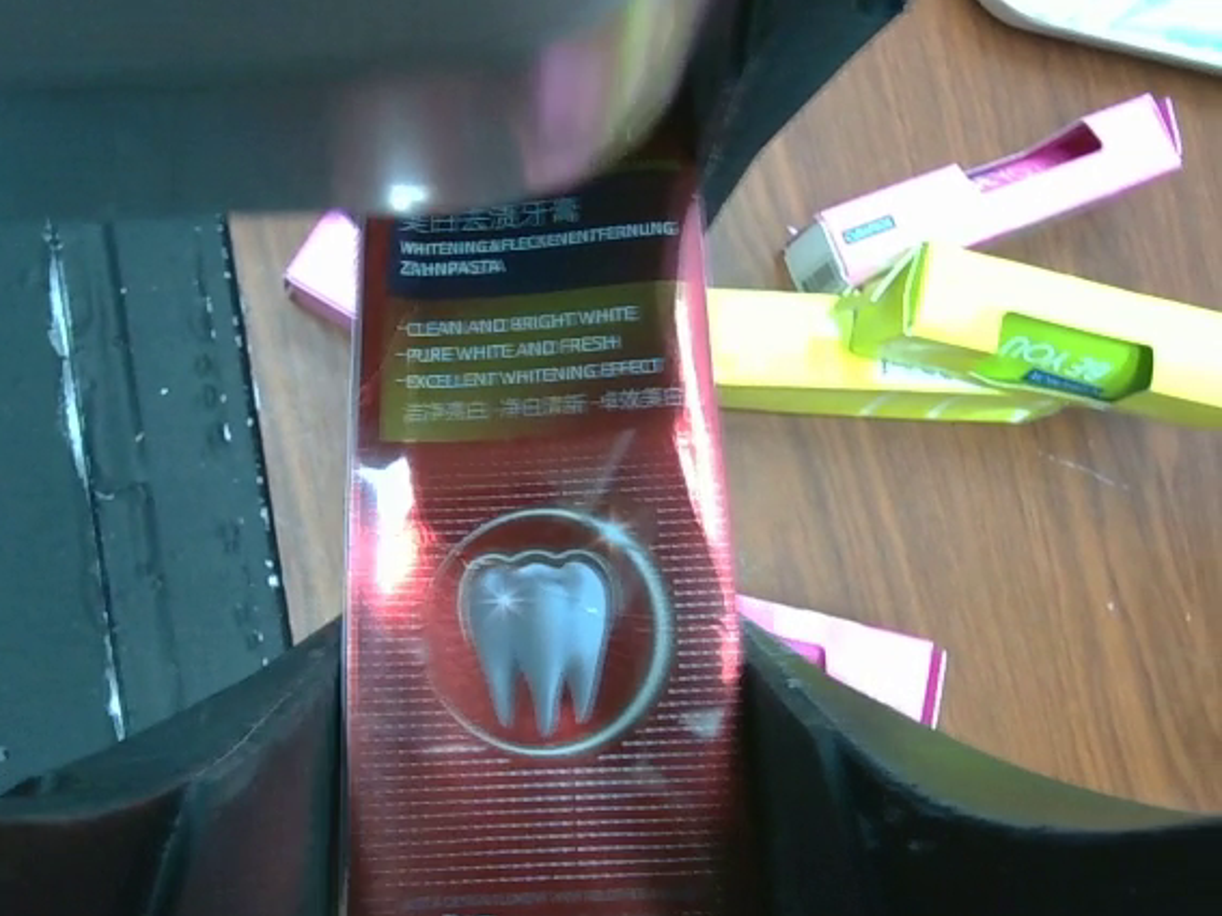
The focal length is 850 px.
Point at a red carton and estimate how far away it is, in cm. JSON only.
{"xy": [554, 845], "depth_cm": 10.4}
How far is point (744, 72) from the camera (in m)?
0.11
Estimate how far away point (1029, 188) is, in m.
0.33
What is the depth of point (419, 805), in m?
0.11
